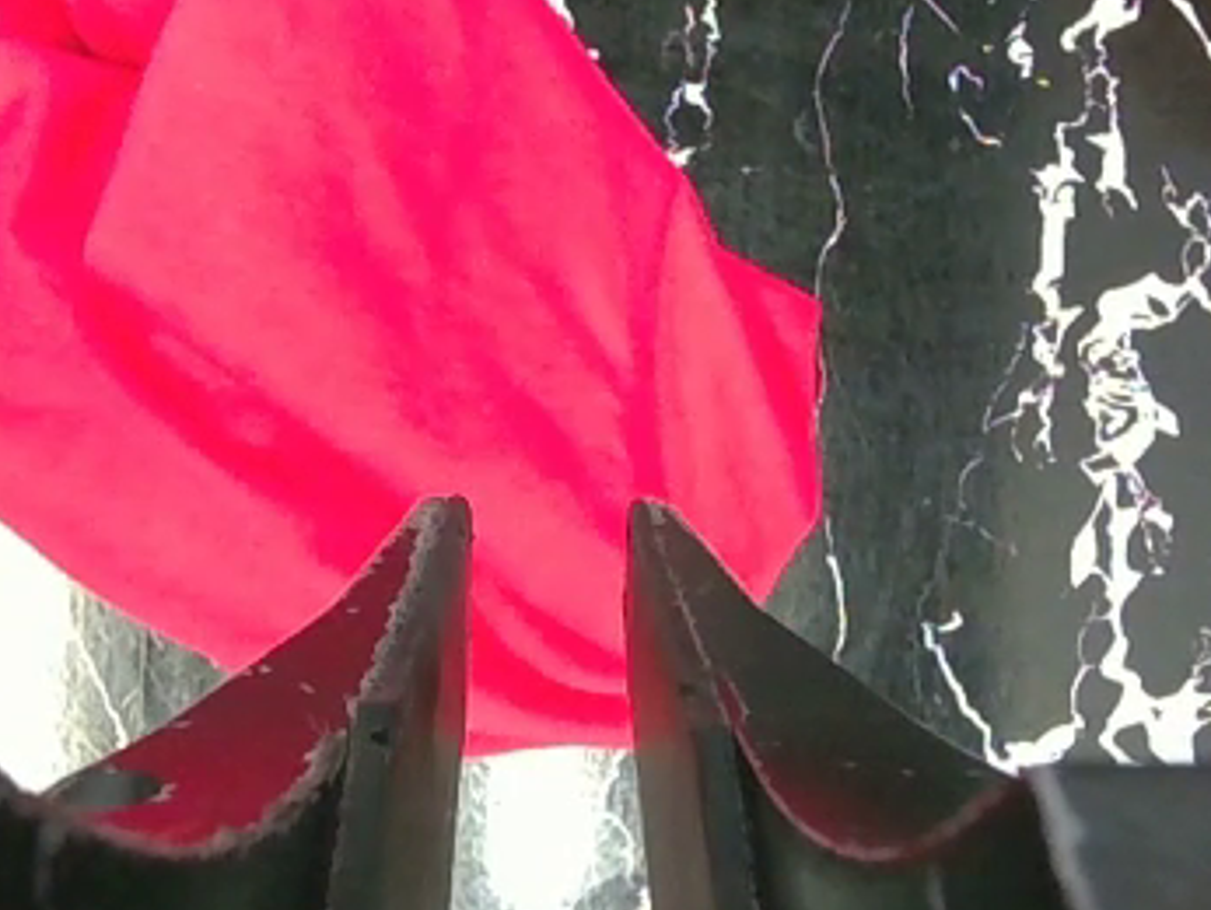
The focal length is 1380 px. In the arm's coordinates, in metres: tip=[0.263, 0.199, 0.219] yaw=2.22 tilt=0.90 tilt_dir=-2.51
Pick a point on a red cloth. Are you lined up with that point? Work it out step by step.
Red cloth: at (180, 183)
Going straight down, the gripper lands at: (537, 463)
Error right in the picture: about -0.080 m
Error up in the picture: about 0.065 m
Picture right, in the arm's axes = (cos(yaw), sin(yaw)) = (cos(2.22), sin(2.22)) = (-0.605, 0.797)
Picture up, in the arm's axes = (-sin(yaw), cos(yaw)) = (-0.797, -0.605)
Move = error right * picture right + error up * picture up = -0.080 * (-0.605, 0.797) + 0.065 * (-0.797, -0.605) = (-0.003, -0.103) m
Target = tip + move = (0.263, 0.199) + (-0.003, -0.103) = (0.260, 0.096) m
Length of the move = sqrt((-0.003)^2 + (-0.103)^2) = 0.103 m
Lined up (within 0.02 m)? 0.103 >= 0.02, so no
